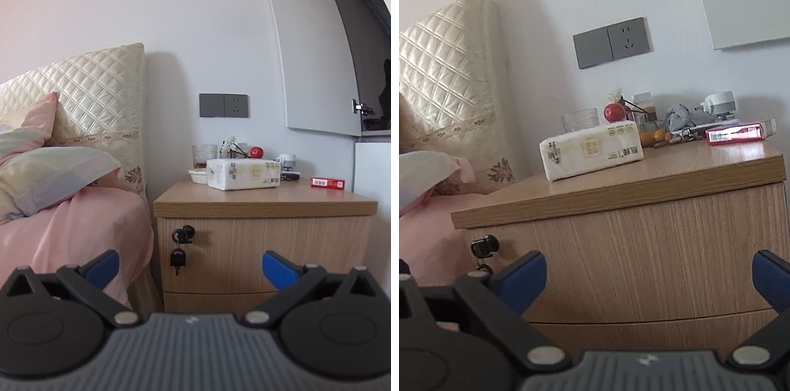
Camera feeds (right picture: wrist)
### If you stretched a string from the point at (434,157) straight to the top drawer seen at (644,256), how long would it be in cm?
~45.7 cm.

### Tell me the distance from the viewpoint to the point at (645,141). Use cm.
~64.4 cm.

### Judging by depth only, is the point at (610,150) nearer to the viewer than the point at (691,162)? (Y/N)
N.

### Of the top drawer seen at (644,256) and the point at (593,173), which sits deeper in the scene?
The point at (593,173).

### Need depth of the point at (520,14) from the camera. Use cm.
~79.5 cm.

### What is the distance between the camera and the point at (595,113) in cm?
~69.8 cm.

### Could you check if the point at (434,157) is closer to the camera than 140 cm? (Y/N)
Y.

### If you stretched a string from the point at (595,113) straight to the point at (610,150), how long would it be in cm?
~25.8 cm.

